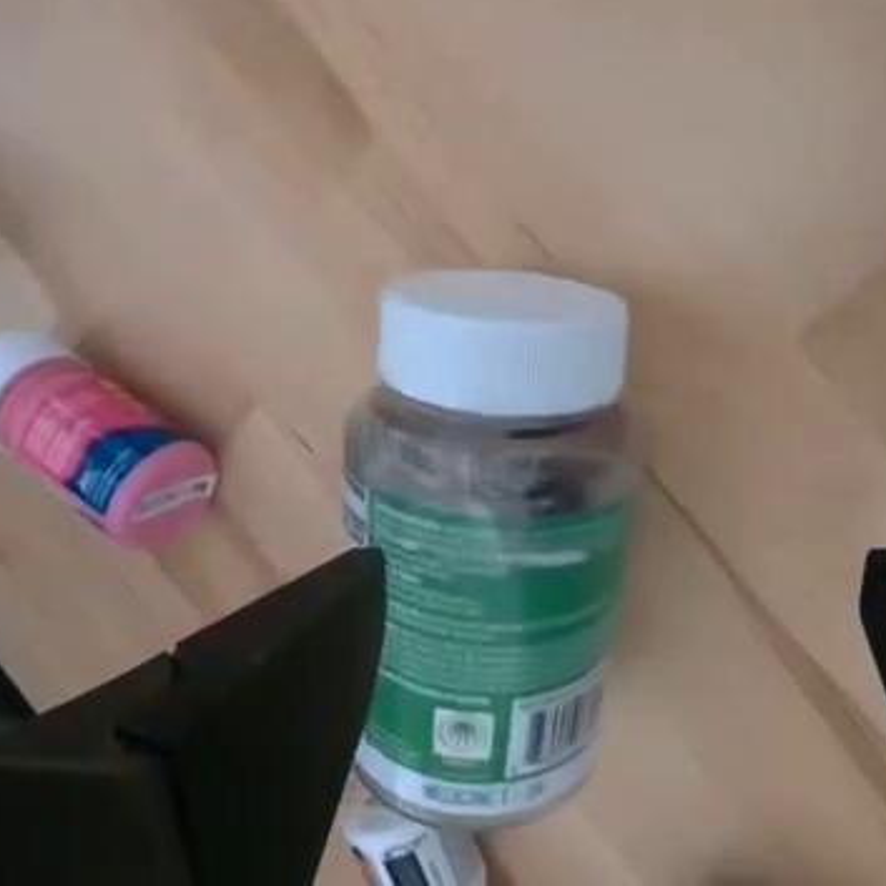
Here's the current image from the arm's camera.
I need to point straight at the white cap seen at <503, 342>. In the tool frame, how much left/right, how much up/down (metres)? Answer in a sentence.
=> Aligning the claw with the white cap seen at <503, 342> in gripper coordinates takes 0.020 m left and 0.021 m up.
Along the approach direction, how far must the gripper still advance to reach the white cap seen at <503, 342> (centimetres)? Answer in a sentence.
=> Only counting the approach direction, the white cap seen at <503, 342> is forward of the fingertip plane by 4.5 cm.
